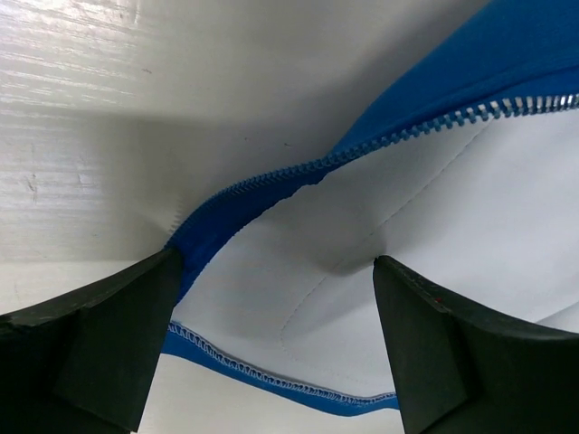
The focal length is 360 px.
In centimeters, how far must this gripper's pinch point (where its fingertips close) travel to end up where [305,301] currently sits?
4.4

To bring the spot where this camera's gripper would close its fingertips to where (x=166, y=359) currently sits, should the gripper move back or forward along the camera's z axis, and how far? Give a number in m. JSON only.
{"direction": "forward", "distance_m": 0.033}

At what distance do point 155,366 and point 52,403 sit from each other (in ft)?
0.180

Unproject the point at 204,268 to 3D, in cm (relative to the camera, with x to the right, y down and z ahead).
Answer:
(-3.9, 2.1, 15.6)

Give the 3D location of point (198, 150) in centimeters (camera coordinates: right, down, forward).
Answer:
(-3.6, -2.6, 13.1)

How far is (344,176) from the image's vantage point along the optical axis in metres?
0.146

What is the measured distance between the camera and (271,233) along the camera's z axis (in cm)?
15.5

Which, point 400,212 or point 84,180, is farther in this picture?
point 400,212

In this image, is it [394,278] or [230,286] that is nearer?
[394,278]

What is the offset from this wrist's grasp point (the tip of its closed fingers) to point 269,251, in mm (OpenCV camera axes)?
(-5, -2, 10)

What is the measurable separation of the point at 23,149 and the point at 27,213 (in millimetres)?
25

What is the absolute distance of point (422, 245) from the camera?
0.174m

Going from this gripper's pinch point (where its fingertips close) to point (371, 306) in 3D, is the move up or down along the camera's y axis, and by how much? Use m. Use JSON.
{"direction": "down", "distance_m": 0.031}

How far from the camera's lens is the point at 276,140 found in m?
0.136

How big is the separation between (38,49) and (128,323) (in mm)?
87

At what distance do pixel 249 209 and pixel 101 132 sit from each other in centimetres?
6.0

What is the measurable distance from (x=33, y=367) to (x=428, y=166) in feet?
0.475

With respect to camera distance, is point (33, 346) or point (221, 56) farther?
point (221, 56)

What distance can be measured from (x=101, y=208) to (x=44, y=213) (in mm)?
20

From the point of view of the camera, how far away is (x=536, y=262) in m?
0.200

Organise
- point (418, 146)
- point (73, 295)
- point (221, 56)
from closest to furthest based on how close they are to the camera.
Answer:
point (73, 295)
point (221, 56)
point (418, 146)

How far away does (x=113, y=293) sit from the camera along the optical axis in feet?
0.311

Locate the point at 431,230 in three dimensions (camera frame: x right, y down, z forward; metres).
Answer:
(0.065, 0.005, 0.169)

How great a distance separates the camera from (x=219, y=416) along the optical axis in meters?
0.221

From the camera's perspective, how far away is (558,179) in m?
0.168

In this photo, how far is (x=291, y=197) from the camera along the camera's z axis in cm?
14.6

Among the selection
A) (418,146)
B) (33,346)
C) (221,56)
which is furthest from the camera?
(418,146)
